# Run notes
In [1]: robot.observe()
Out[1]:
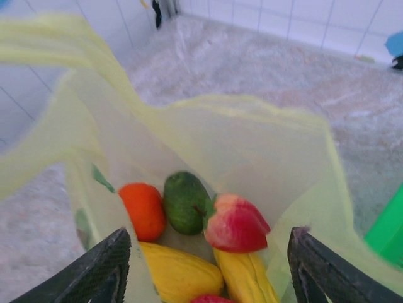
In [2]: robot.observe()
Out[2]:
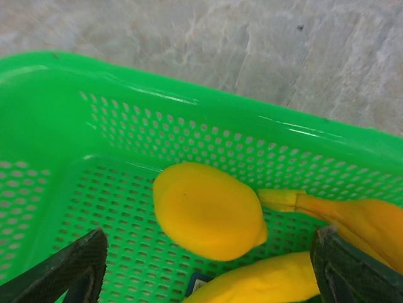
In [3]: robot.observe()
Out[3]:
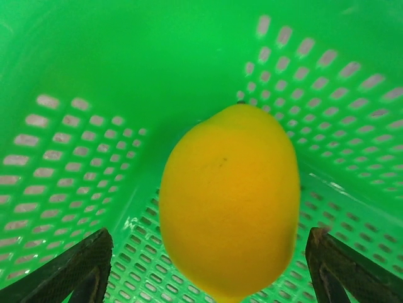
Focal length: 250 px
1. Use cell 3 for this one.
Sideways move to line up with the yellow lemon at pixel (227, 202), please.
Right by 0.7 centimetres.
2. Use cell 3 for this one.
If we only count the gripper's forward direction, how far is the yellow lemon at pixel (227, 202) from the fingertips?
0.6 centimetres.
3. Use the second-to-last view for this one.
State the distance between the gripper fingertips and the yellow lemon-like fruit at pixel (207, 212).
6.4 centimetres.
